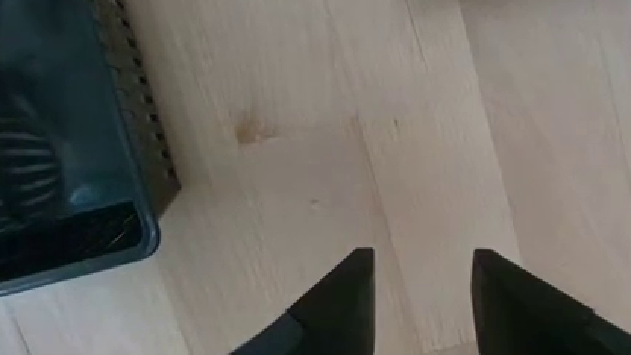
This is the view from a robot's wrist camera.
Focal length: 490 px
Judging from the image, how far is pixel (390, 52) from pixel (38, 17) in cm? Straight line: 13.4 cm.
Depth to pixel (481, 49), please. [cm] 17.3 cm from the camera.
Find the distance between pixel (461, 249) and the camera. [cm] Roughly 17.9 cm.
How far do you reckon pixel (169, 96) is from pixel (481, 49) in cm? Approximately 11.8 cm.
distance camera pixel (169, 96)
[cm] 19.5 cm, roughly.
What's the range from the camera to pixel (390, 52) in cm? 17.9 cm, roughly.
